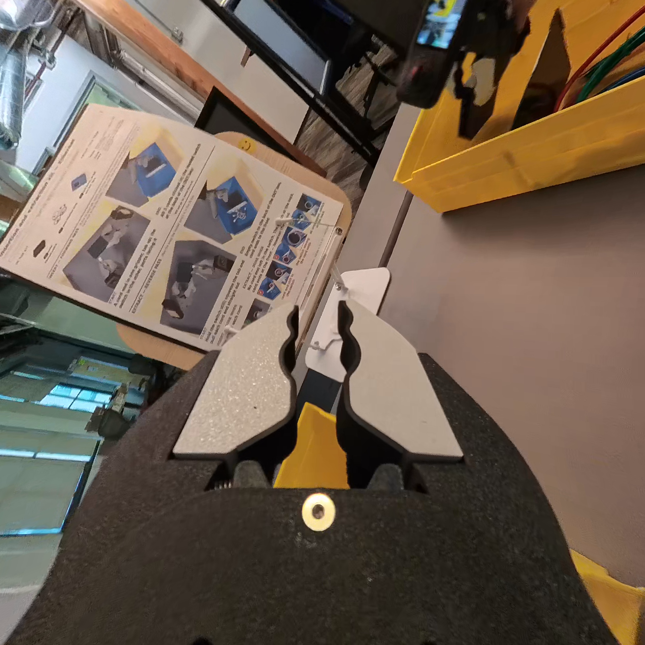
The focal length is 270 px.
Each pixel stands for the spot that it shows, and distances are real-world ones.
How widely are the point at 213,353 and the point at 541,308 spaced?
13.03 inches

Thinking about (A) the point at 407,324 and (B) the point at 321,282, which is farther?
(A) the point at 407,324

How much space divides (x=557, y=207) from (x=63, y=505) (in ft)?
16.91

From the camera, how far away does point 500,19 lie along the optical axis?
261 mm

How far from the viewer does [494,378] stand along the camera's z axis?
0.29m

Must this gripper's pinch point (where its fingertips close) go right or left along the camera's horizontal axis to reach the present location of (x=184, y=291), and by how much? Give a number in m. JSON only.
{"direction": "left", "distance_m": 0.185}

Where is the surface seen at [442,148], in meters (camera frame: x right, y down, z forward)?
(0.195, -0.282, 0.440)

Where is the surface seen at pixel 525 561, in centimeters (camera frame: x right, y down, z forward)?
(3.5, 4.1, 4.7)

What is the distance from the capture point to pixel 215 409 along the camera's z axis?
0.07 metres

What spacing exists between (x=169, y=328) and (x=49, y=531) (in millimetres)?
4406

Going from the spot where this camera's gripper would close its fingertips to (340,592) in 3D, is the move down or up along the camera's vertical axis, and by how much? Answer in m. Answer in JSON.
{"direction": "down", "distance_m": 0.049}

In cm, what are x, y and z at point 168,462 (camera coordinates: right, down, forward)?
(-3.4, 3.1, 6.1)

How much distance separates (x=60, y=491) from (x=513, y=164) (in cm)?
535.2

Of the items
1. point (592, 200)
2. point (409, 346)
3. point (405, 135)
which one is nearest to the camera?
point (409, 346)

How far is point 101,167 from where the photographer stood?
383mm

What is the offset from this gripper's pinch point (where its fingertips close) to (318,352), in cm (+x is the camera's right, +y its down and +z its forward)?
(-0.6, 7.1, 42.1)

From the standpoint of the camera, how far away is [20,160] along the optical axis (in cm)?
266.8

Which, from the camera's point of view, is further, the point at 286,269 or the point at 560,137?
the point at 286,269

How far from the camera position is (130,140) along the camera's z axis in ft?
1.26

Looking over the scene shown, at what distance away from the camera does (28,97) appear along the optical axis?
2.67 m

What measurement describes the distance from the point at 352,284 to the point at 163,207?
13.77 inches

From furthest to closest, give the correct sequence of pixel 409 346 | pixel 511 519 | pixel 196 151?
pixel 196 151 > pixel 409 346 > pixel 511 519

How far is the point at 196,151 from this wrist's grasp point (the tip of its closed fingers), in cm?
37.6

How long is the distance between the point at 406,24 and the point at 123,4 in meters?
2.44

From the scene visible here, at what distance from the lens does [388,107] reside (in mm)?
2423

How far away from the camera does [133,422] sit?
12.862 ft

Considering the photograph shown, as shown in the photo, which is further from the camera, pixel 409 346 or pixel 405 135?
pixel 405 135
